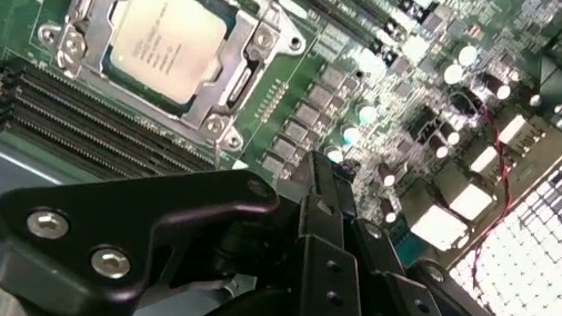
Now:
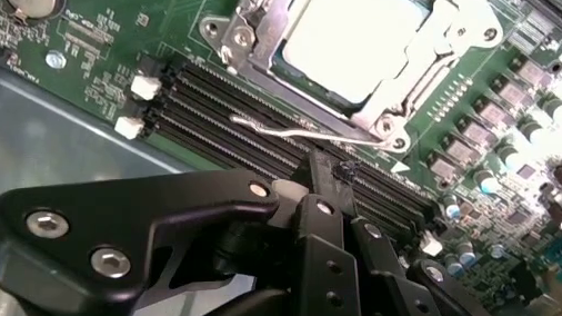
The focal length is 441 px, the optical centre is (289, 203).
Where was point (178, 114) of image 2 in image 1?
[26, 114]
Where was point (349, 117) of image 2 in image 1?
[179, 117]
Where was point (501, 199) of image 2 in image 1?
hidden
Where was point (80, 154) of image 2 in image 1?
out of view
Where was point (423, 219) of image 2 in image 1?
hidden
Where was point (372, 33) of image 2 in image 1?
[187, 41]
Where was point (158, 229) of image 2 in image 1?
on the gripper
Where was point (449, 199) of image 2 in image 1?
hidden
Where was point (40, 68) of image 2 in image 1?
out of view
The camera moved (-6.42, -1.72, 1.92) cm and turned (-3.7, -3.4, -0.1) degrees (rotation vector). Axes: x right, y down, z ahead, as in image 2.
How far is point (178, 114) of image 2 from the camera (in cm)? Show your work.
In image 1: (26, 114)
Lens distortion: small
Without the rotation = (26, 114) rotated by (3.7, 3.4, 0.1) degrees = (57, 87)
Parallax in x = 57 − 178 = -121 px
Pixels from centre = 57 − 289 = -232 px
Depth = (focal length × move right − pixels from centre × move ahead) / parallax = (441 × (-6.42) − (-232) × 1.92) / (-121) = (-2831.22 − (-445.44)) / (-121) = -2385.78 / (-121) = 19.7 cm
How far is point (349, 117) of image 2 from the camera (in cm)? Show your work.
In image 1: (179, 117)
Lens distortion: small
Without the rotation = (179, 117) rotated by (3.7, 3.4, 0.1) degrees = (205, 88)
Parallax in x = 205 − 349 = -144 px
Pixels from centre = 205 − 289 = -84 px
Depth = (focal length × move right − pixels from centre × move ahead) / parallax = (441 × (-6.42) − (-84) × 1.92) / (-144) = (-2831.22 − (-161.28)) / (-144) = -2669.94 / (-144) = 18.5 cm
